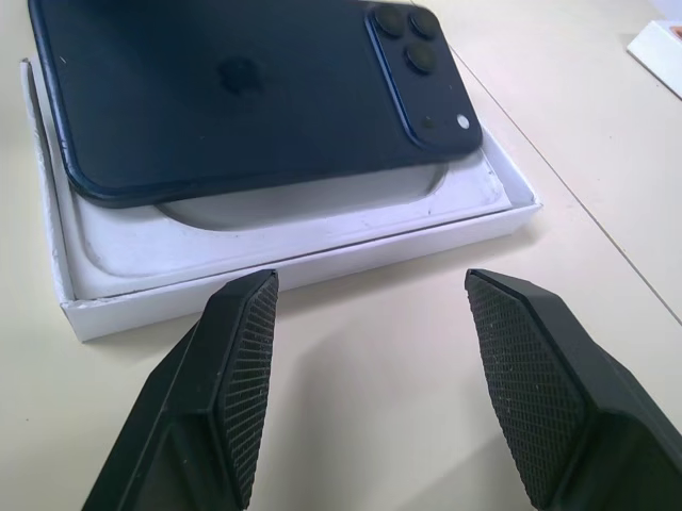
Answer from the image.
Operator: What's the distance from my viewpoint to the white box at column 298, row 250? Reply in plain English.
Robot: I'd say 13.7 centimeters.
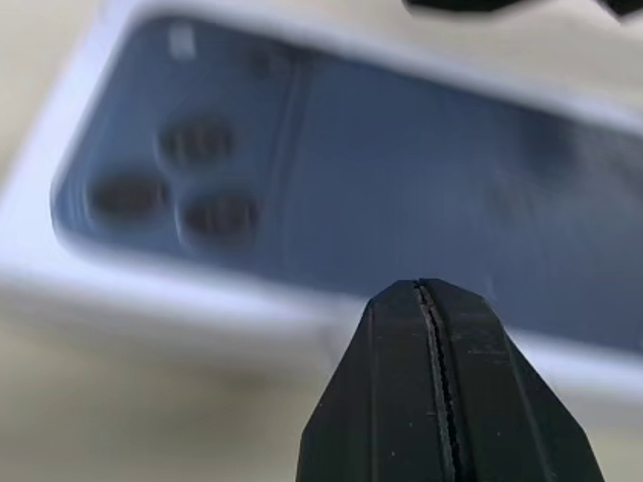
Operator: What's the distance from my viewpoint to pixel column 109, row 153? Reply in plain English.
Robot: I'd say 12.8 centimeters.
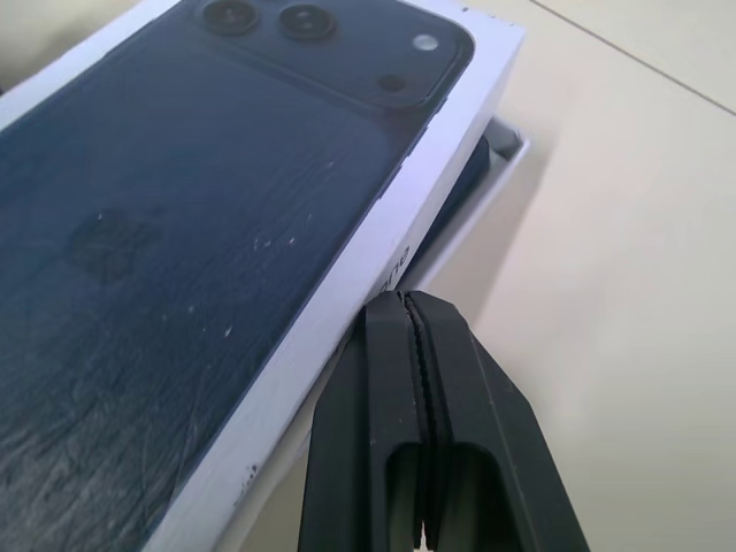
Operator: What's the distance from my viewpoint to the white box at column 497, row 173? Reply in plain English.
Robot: I'd say 15.9 centimeters.
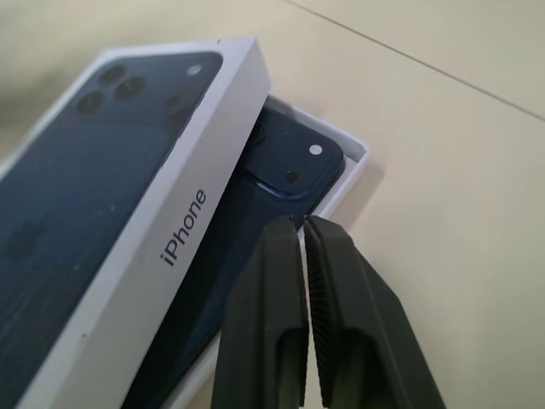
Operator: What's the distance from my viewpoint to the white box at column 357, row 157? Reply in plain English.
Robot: I'd say 17.8 centimeters.
